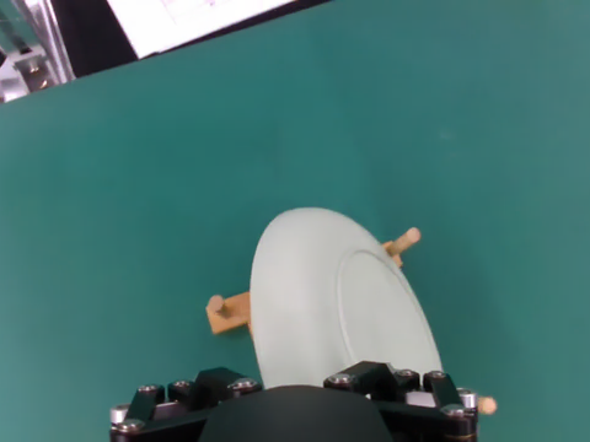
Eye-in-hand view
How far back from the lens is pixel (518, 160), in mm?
~476 mm

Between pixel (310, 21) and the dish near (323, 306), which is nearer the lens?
The dish near (323, 306)

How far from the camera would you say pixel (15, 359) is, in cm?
~42.1 cm

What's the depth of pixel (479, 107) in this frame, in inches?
~19.1 in

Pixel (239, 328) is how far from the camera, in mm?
~433 mm

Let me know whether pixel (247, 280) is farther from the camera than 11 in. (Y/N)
Y

